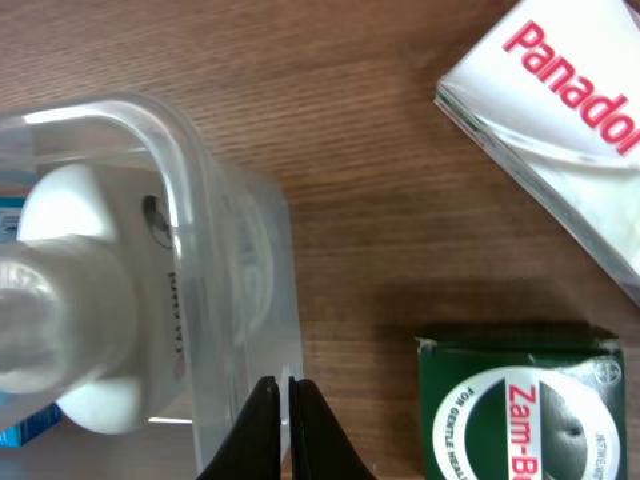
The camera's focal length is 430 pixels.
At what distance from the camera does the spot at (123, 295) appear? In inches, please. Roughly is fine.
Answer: 3
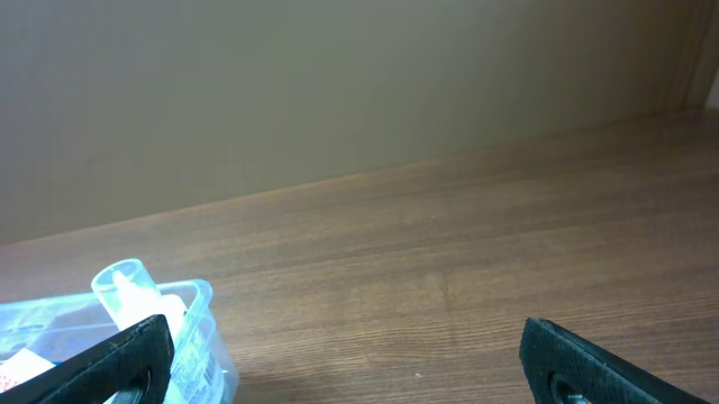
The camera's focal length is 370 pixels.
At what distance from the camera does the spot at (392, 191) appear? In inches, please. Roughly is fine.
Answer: 22
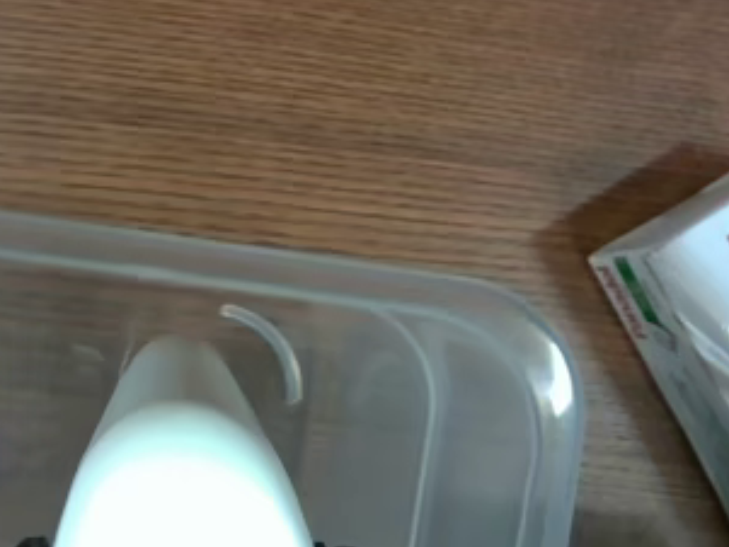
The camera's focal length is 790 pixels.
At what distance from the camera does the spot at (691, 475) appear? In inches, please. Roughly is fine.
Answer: 9
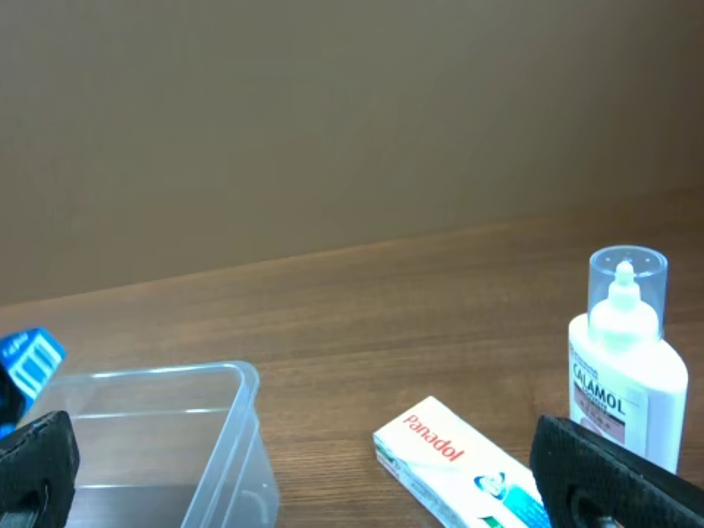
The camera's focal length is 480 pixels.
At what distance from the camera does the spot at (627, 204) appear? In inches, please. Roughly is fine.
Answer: 23
